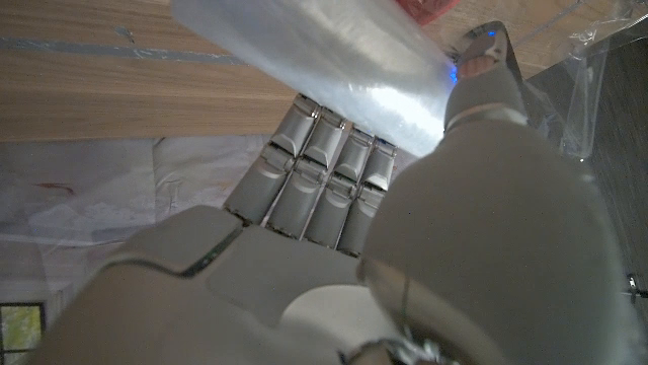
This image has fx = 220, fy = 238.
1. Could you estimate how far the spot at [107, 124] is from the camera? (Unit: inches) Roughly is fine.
About 16 in.
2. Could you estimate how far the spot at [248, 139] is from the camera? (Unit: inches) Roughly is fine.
About 22 in.
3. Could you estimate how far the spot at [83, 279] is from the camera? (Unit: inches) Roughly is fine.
About 16 in.
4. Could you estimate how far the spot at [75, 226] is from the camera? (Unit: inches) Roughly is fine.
About 16 in.
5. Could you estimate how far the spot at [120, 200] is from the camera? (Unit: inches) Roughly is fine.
About 18 in.
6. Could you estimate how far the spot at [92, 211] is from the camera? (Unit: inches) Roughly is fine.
About 17 in.
